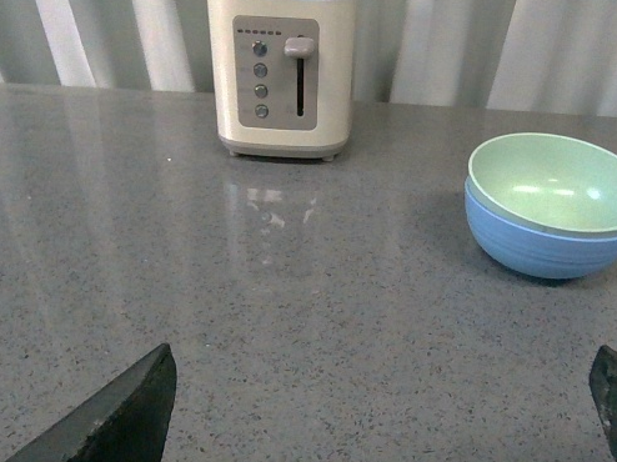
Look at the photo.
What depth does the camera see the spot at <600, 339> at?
32.1 cm
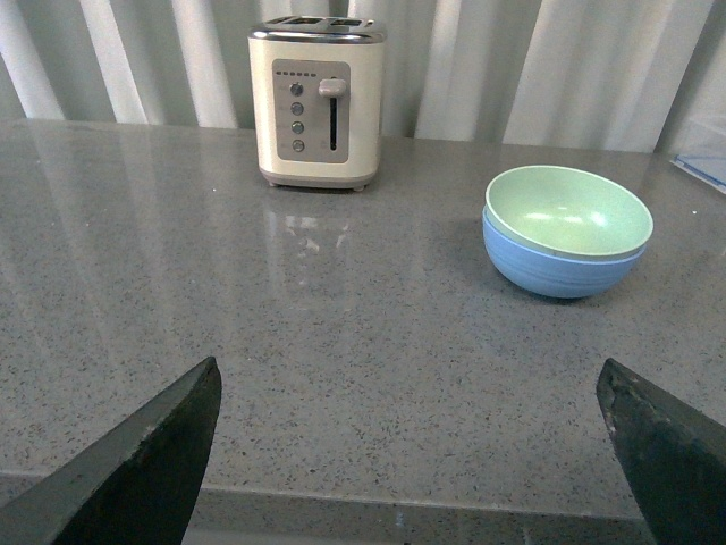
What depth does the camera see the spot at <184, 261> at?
42.1 cm
